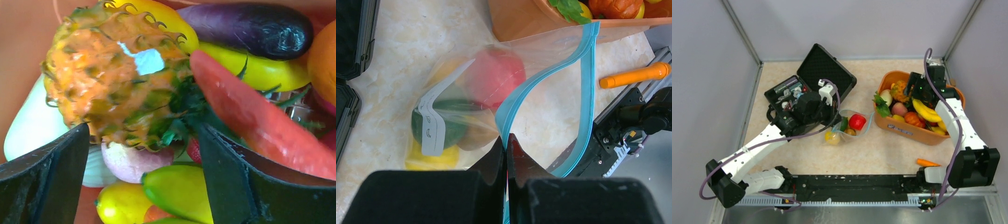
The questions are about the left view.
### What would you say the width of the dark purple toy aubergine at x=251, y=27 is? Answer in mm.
about 41 millimetres

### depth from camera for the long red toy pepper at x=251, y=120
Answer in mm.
about 122 millimetres

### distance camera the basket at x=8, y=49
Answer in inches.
about 7.7 inches

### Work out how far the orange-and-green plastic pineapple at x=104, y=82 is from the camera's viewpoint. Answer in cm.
about 12.4 centimetres

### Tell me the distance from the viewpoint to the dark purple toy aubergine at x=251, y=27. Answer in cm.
about 19.0 centimetres

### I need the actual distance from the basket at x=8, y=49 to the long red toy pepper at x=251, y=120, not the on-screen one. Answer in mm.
about 194 millimetres

